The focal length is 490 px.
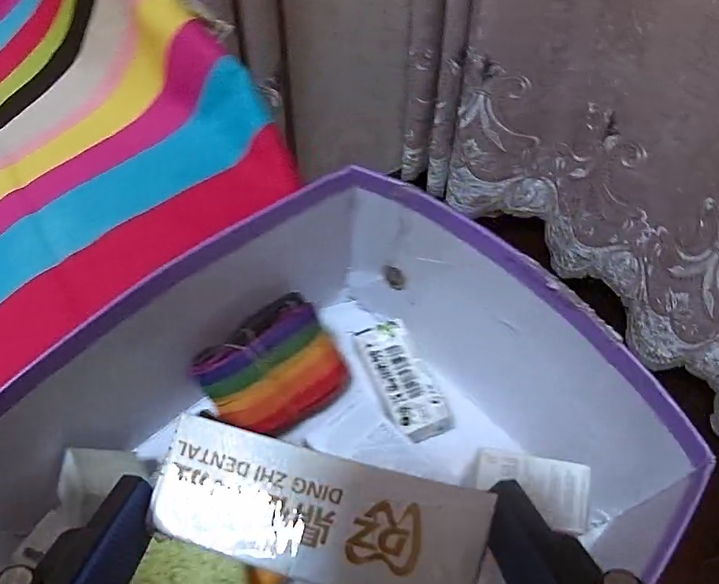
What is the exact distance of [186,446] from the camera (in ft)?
0.339

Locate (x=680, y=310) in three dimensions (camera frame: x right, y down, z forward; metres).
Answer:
(0.567, 0.015, 0.717)

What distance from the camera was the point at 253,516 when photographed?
0.315 ft

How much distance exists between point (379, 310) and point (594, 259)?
0.704 meters

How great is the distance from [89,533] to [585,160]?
0.902 meters

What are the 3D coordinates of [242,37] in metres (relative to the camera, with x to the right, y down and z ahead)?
(-0.156, -0.369, 0.610)

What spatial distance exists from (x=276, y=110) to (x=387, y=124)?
1.112 ft

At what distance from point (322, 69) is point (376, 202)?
2.021 feet

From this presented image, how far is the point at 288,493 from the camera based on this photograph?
9.9cm

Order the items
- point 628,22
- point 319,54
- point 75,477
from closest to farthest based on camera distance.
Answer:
point 75,477 → point 628,22 → point 319,54

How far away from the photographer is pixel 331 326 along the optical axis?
1.089ft

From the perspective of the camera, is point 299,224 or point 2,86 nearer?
point 299,224

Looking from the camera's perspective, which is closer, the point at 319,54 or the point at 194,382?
the point at 194,382

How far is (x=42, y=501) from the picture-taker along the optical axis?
0.222 metres

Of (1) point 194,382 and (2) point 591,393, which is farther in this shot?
(1) point 194,382

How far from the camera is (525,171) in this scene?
93.4 cm

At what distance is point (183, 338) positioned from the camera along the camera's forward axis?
0.813 feet

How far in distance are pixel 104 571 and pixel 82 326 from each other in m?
0.148

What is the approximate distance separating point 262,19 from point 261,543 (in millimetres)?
684

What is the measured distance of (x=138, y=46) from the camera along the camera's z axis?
30.8 cm

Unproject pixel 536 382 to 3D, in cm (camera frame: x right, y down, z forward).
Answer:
(9.8, 4.8, 25.2)

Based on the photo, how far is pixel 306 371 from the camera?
0.888ft

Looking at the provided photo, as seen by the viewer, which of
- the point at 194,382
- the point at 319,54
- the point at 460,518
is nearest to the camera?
the point at 460,518
